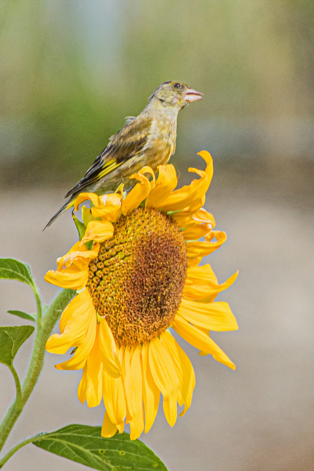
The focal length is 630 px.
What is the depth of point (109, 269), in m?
0.42
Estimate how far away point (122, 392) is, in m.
0.42
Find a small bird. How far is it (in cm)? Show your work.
Location: (136, 143)
Opposite edges: (44, 228), (191, 89)
Apparent size = √((191 − 44)² + (228 − 89)²) = 202 px
Actual size ≈ 14.0 cm
Depth = focal length × actual size / apparent size = 630 × 14.0 / 202 = 43.7 cm
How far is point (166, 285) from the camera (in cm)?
45.0
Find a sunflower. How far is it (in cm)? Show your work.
Location: (141, 297)
Opposite edges: (120, 431), (160, 167)
Apparent size = √((160 − 120)² + (431 − 167)²) = 267 px
Actual size ≈ 18.5 cm
Depth = focal length × actual size / apparent size = 630 × 18.5 / 267 = 43.7 cm
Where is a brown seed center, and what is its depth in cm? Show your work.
Location: (140, 275)
Opposite edges: (126, 344), (152, 209)
Apparent size = √((152 − 126)² + (344 − 209)²) = 137 px
Actual size ≈ 9.5 cm
Depth = focal length × actual size / apparent size = 630 × 9.5 / 137 = 43.7 cm
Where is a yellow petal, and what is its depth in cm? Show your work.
Location: (136, 396)
Opposite edges: (135, 439), (136, 347)
Apparent size = √((136 − 135)² + (439 − 347)²) = 92 px
Actual size ≈ 6.4 cm
Depth = focal length × actual size / apparent size = 630 × 6.4 / 92 = 43.8 cm
